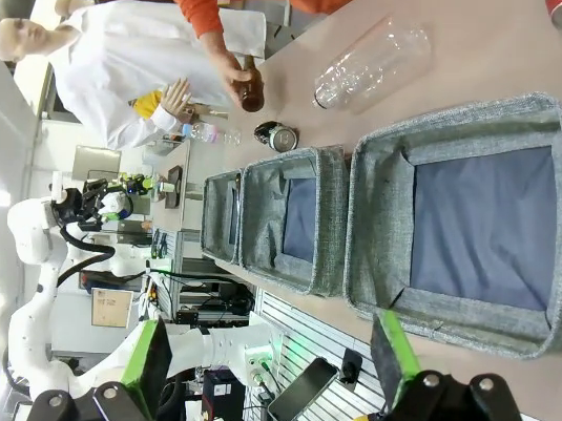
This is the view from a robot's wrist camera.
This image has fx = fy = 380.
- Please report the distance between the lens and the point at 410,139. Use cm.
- 44.8 cm.
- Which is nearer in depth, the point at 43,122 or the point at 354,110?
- The point at 354,110.
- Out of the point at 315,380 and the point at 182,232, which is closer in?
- The point at 315,380.
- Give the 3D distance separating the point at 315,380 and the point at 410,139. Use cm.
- 51.7 cm.
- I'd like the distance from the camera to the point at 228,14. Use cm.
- 118.4 cm.
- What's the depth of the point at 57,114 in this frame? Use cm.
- 512.5 cm.
